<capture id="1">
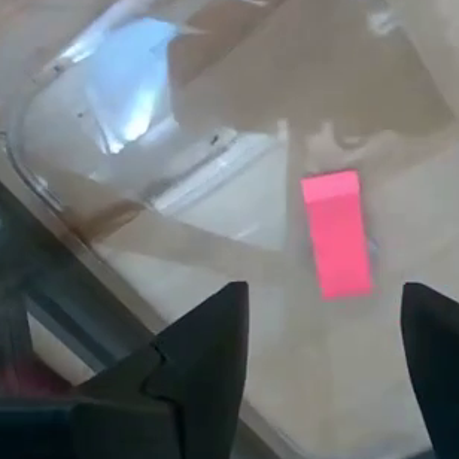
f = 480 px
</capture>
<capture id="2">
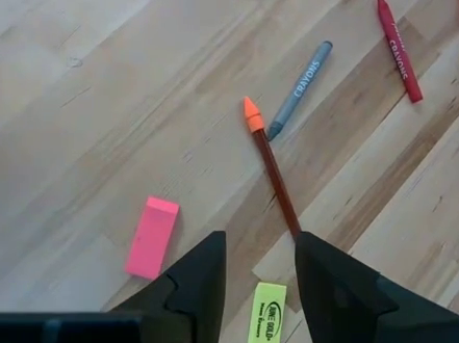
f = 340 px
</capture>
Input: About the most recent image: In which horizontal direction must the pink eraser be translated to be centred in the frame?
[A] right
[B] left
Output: [A]
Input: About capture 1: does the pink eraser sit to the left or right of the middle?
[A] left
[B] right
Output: [B]
